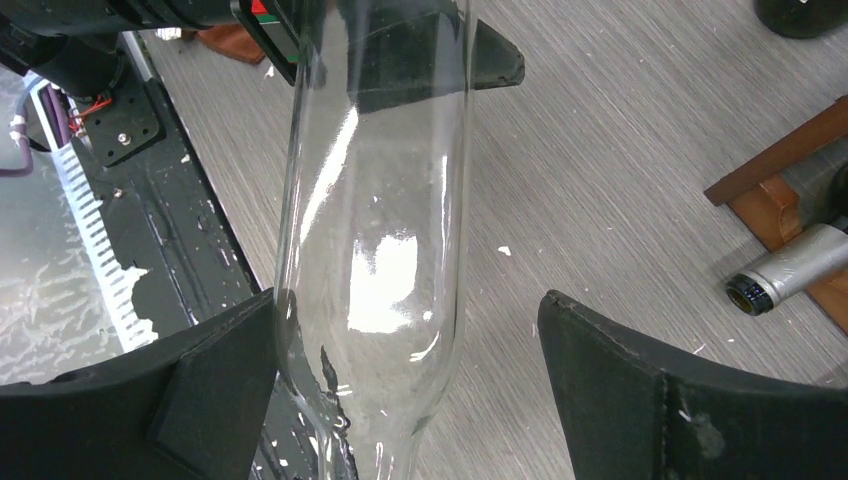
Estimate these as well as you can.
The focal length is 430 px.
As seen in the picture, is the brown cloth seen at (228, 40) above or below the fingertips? Above
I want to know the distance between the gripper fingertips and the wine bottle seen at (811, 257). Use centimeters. About 27.5 centimetres
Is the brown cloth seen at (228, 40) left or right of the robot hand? Left
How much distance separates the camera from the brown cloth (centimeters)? About 42.2 centimetres
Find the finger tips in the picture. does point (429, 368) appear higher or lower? Lower
